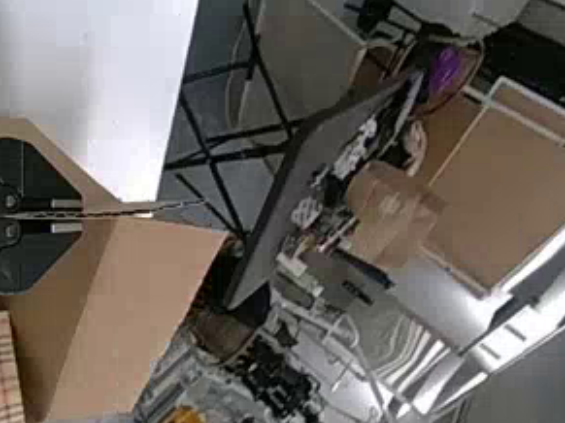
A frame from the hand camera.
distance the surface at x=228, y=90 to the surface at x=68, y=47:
68.2 inches
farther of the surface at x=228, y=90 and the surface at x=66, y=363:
The surface at x=228, y=90
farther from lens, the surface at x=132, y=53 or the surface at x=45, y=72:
The surface at x=132, y=53
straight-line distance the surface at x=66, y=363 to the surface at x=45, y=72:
9.0 inches
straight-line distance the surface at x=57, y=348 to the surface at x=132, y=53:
10.3 inches
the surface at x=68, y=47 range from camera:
12.7 inches
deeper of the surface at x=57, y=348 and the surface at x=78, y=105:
The surface at x=78, y=105
